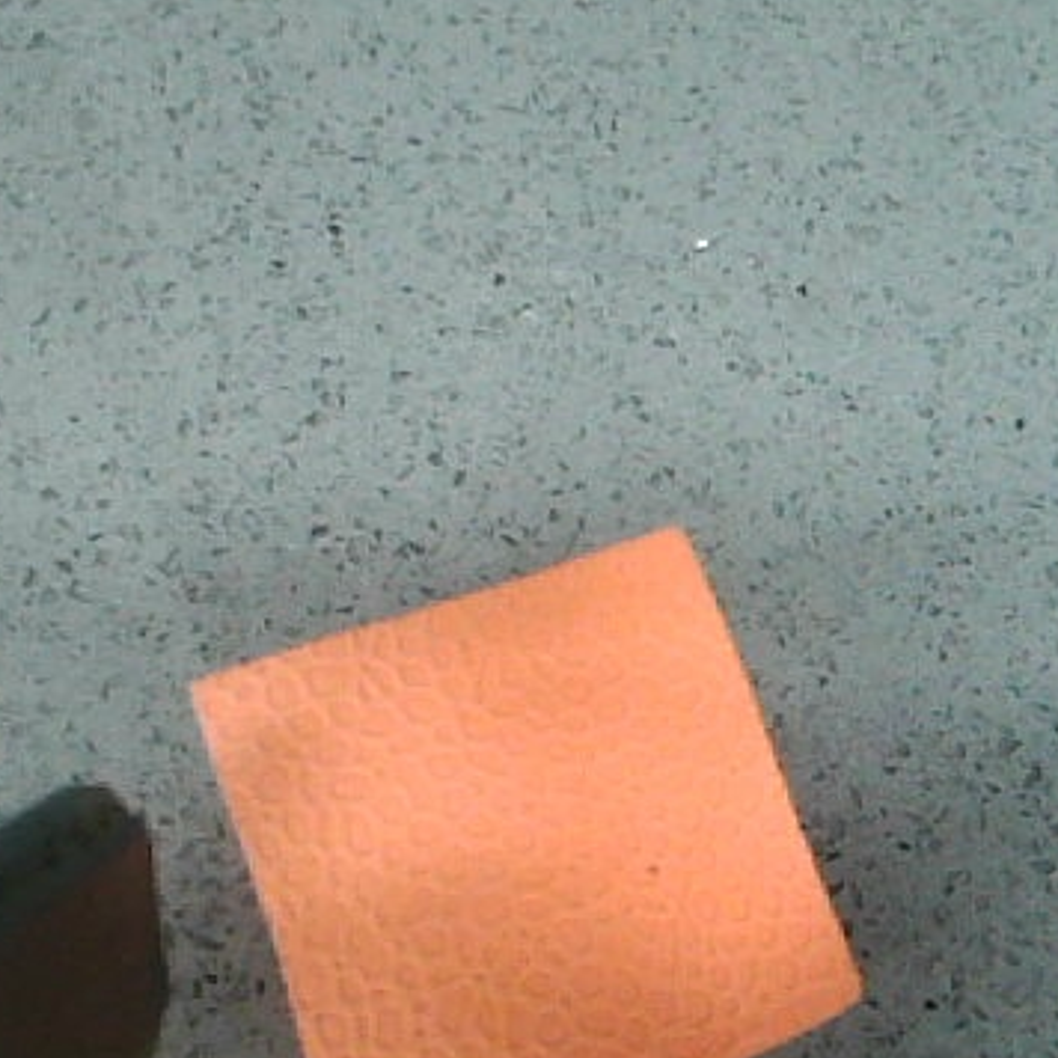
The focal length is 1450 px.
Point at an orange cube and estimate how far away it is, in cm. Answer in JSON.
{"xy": [539, 878], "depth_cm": 15.8}
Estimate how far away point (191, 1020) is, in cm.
20.5
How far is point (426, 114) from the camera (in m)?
0.267
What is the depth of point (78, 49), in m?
0.260
